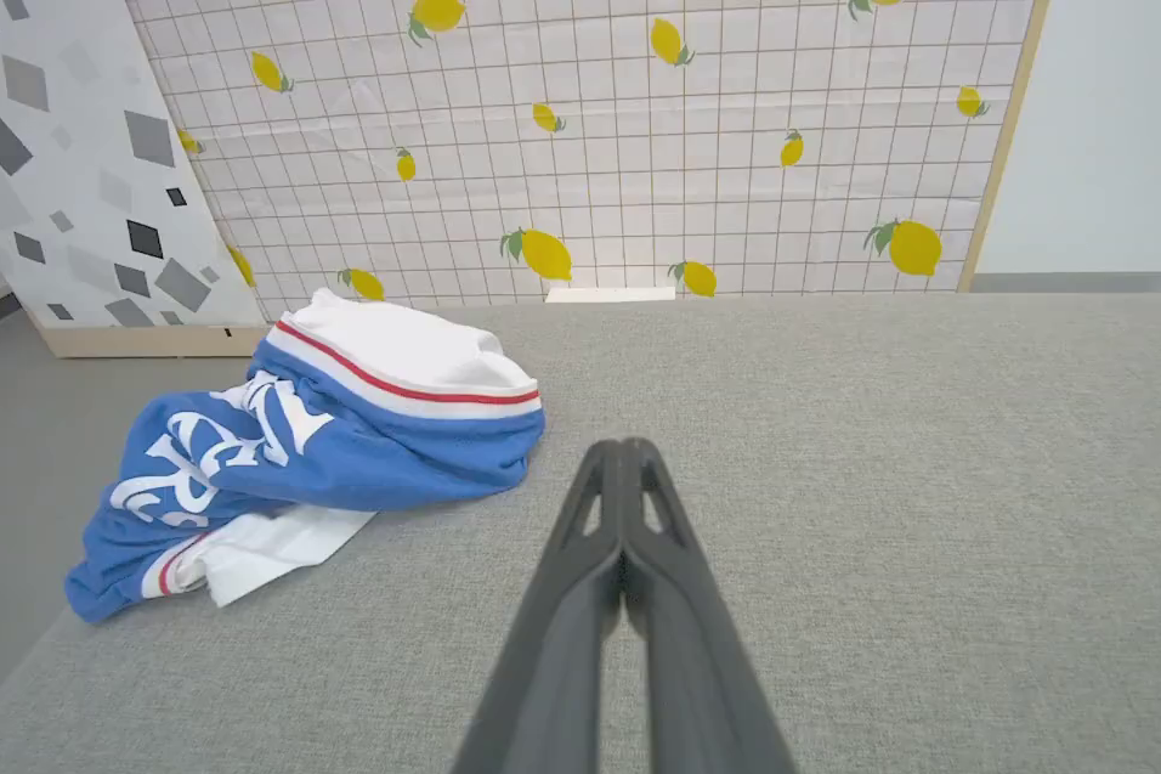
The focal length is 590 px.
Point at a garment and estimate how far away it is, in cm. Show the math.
Location: (381, 417)
Endpoints: (94, 517), (501, 354)
Apparent span = √((501 - 94)² + (517 - 354)²) = 438 px
Real span ≈ 21.2 cm
Distance from the camera = focal length × real span / apparent span = 590 × 21.2 / 438 = 28.6 cm
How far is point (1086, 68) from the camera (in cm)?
86.9
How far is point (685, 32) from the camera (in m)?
0.774
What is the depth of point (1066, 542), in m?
0.251
